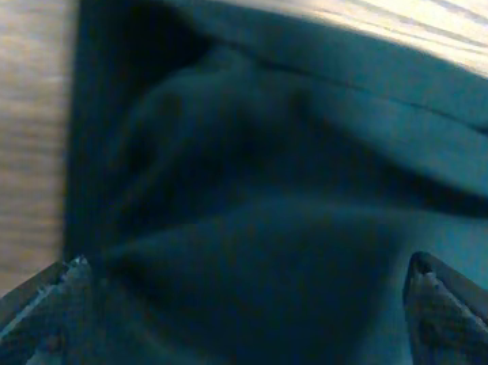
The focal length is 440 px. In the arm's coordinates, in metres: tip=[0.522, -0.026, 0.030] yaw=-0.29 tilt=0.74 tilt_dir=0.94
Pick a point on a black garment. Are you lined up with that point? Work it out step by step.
Black garment: pixel (295, 154)
Where the gripper would land if lowered straight down: (200, 263)
Offset right in the image ≈ 0.031 m
Offset up in the image ≈ 0.034 m
Image right, in the arm's axes = (cos(yaw), sin(yaw)) = (cos(-0.29), sin(-0.29)) = (0.958, -0.286)
Image up, in the arm's axes = (-sin(yaw), cos(yaw)) = (0.286, 0.958)
Move = offset right × image right + offset up × image up = 0.031 × (0.958, -0.286) + 0.034 × (0.286, 0.958) = (0.039, 0.024) m
Target = tip + move = (0.522, -0.026) + (0.039, 0.024) = (0.561, -0.002) m
Length of the move = √(0.039² + 0.024²) = 0.046 m
Lined up (within 0.02 m)? 0.046 ≥ 0.02, so no
